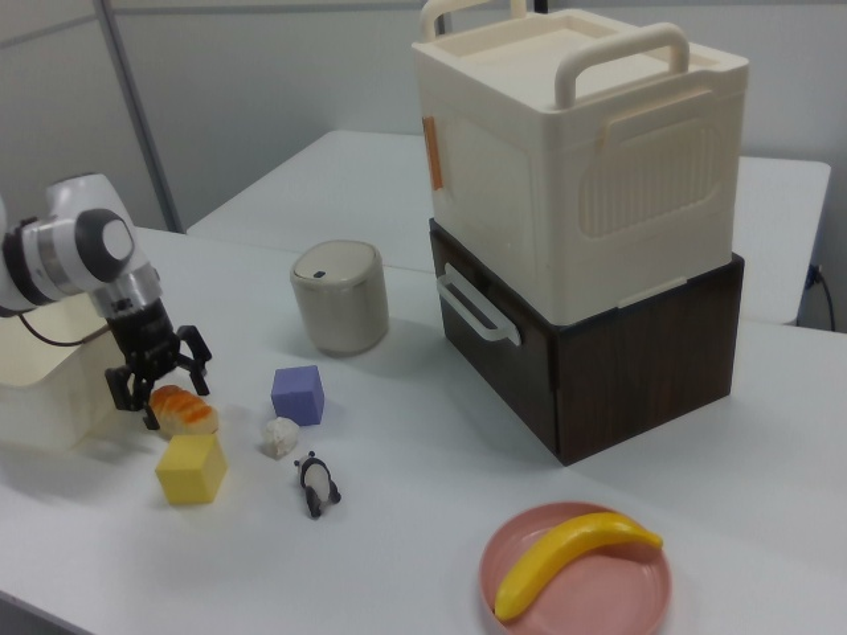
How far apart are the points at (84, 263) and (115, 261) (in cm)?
4.1
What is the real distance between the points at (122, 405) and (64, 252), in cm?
25.0
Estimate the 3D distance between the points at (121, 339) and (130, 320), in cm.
3.3
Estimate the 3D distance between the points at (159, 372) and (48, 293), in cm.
20.8
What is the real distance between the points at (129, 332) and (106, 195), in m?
0.18
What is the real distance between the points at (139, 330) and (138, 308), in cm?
2.8
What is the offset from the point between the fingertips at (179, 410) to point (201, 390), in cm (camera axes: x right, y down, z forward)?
2.5, -2.6, 2.6
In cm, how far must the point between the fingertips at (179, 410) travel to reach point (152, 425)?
5.1
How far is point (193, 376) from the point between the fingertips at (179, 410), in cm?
5.4
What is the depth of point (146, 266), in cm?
106.1
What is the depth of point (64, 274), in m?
0.93
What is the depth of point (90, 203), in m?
0.98
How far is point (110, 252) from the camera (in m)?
0.95
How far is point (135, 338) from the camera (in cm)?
106.4
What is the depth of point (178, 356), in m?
1.12
